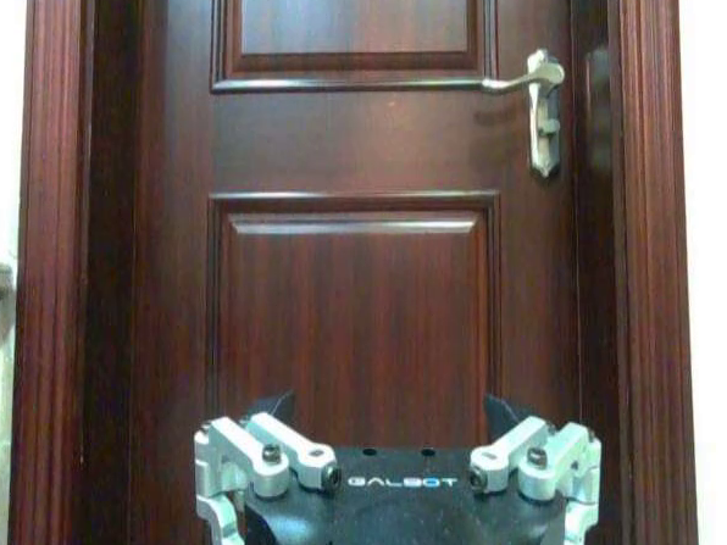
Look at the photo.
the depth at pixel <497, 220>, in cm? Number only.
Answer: 59.5
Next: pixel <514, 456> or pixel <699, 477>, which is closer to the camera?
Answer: pixel <514, 456>
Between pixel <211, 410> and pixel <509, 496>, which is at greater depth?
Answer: pixel <211, 410>
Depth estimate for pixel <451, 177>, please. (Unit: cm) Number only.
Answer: 60.1
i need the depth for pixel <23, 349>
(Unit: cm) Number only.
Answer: 49.5
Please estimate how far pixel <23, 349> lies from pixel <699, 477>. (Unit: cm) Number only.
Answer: 83.4
